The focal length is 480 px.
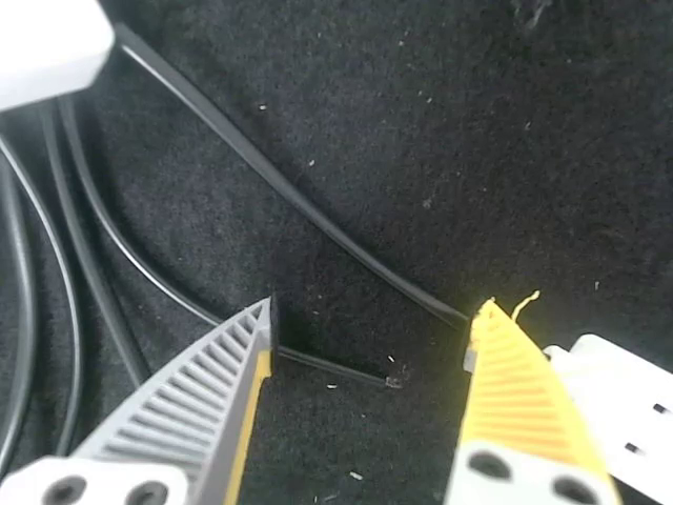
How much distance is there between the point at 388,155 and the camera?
0.402 feet

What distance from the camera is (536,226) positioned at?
127 mm

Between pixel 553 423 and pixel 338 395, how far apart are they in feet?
0.192

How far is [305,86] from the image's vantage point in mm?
119

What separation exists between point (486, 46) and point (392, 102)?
0.027 meters

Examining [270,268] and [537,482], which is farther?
[270,268]

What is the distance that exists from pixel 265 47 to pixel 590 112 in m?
0.085

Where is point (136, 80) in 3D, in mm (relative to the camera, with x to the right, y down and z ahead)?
(-46, -40, 116)

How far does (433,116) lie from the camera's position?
0.122 metres

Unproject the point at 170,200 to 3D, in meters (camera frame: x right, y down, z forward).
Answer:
(-0.038, -0.012, 0.120)

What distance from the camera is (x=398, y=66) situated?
120 mm

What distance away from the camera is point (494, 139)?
12.4cm

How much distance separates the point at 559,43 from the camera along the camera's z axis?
0.122 meters

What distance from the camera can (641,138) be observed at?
0.126 metres

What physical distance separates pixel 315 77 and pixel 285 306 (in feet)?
0.193

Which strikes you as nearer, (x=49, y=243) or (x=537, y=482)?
(x=537, y=482)

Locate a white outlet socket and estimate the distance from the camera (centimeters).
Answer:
(620, 404), 12.9 centimeters

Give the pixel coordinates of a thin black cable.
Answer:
(322, 222)
